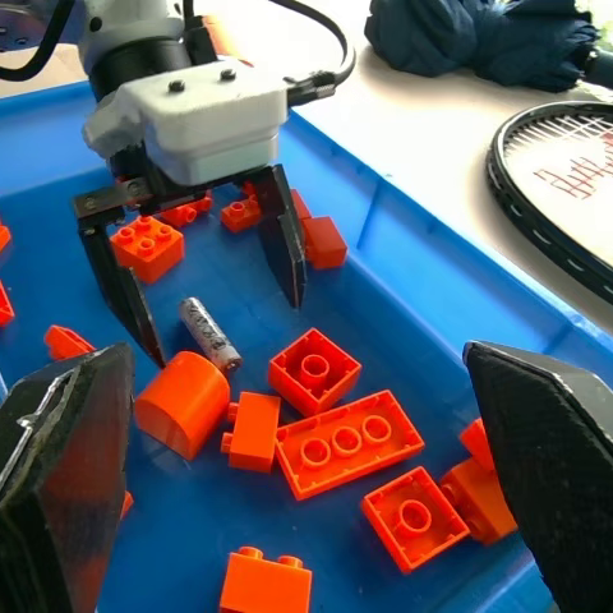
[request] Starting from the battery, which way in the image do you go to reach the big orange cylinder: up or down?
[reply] down
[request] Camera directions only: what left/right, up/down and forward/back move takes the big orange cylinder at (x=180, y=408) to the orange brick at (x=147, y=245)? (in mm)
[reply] 27 mm left, 75 mm up, 75 mm forward
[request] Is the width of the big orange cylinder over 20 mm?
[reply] yes
